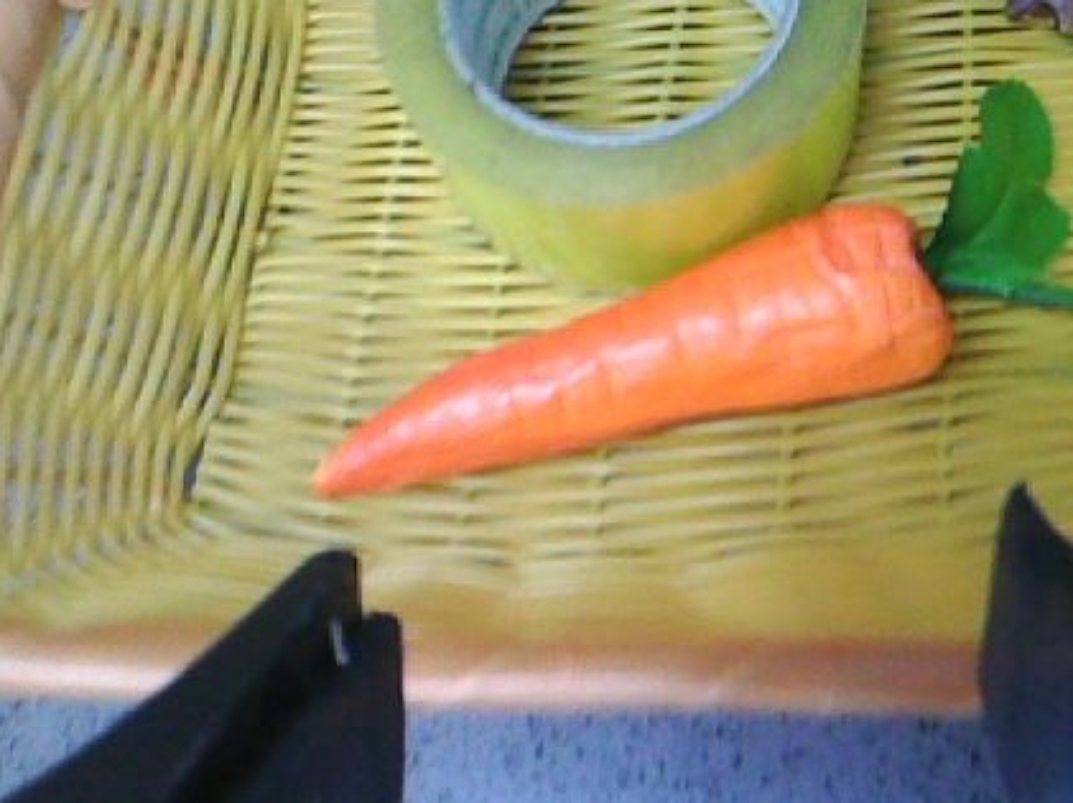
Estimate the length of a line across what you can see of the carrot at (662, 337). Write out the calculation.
Actual span ≈ 11.3 cm
Edges: (417, 386), (934, 283)
Apparent span = √((934 - 417)² + (386 - 283)²) = 527 px
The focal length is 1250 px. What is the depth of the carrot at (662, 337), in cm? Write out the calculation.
Distance = focal length × actual span / apparent span = 1250 × 11.3 / 527 = 26.8 cm
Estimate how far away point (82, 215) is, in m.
0.280
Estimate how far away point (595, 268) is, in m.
0.285
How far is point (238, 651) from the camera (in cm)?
9.3
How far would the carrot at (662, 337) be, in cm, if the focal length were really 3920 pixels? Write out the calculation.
Distance = focal length × actual span / apparent span = 3920 × 11.3 / 527 = 84.1 cm
